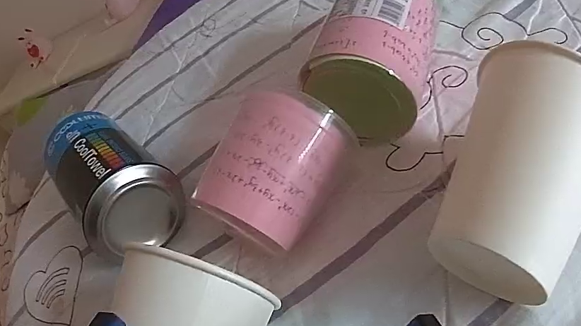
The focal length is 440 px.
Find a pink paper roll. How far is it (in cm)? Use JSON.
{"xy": [265, 180], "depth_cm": 19.4}
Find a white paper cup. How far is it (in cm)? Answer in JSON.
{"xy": [194, 317], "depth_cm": 15.4}
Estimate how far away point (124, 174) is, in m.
0.228
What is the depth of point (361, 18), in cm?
20.8
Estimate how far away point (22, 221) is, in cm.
36.6
